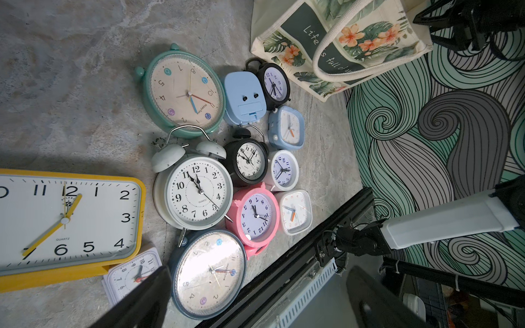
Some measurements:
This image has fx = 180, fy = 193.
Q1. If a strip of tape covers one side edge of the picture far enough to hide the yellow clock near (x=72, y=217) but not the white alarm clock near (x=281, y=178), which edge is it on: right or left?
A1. left

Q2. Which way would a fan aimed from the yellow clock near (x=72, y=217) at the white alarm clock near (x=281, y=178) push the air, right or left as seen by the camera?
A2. right

